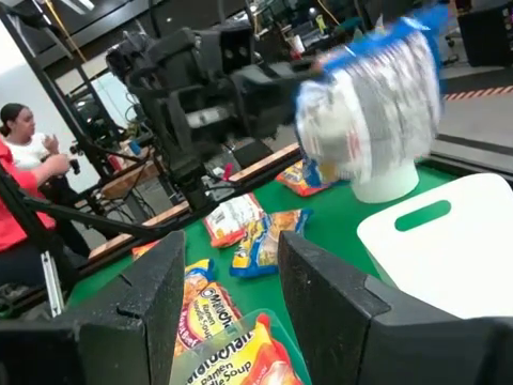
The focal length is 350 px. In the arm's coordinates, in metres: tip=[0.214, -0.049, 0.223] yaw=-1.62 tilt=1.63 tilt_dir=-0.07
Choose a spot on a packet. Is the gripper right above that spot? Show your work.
Packet: pixel (254, 261)
Going straight down, the gripper lands: below the image
Offset right in the image ≈ -0.033 m
Offset up in the image ≈ 0.343 m
Image right, in the arm's axes = (cos(yaw), sin(yaw)) = (cos(-1.62), sin(-1.62)) = (-0.049, -0.999)
Image up, in the arm's axes = (-sin(yaw), cos(yaw)) = (0.999, -0.049)
Move = offset right * image right + offset up * image up = -0.033 * (-0.049, -0.999) + 0.343 * (0.999, -0.049) = (0.344, 0.016) m
New position = tip + move = (0.214, -0.049) + (0.344, 0.016) = (0.558, -0.033) m
Distance to move = sqrt(0.344^2 + 0.016^2) = 0.344 m
Lined up (within 0.02 m)? 0.344 >= 0.02, so no
